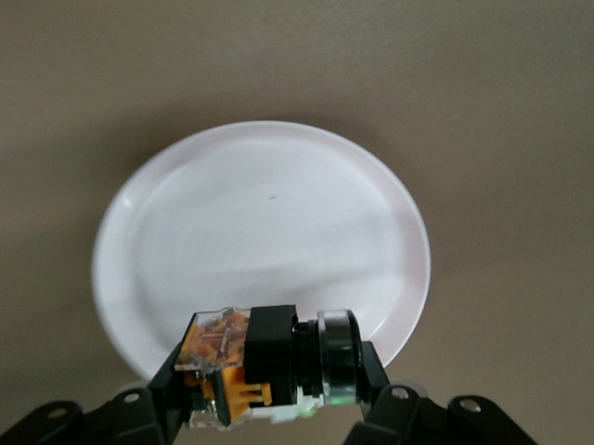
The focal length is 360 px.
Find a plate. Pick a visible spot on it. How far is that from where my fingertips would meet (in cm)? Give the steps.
Where the fingertips would meet: pixel (275, 354), depth ≈ 16.4 cm
Plate: pixel (251, 213), depth ≈ 20.2 cm
Forward = object depth - fingertip depth = 20.2 - 16.4 = 3.8 cm
Right of the fingertips ≈ -1.6 cm
Down from the fingertips ≈ -6.6 cm
Distance = sqrt(forward^2 + right^2 + down^2) = sqrt(3.8^2 + (-1.6)^2 + (-6.6)^2) = 7.8 cm
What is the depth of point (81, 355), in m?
0.226
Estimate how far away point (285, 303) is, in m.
0.223
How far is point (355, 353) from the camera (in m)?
0.128
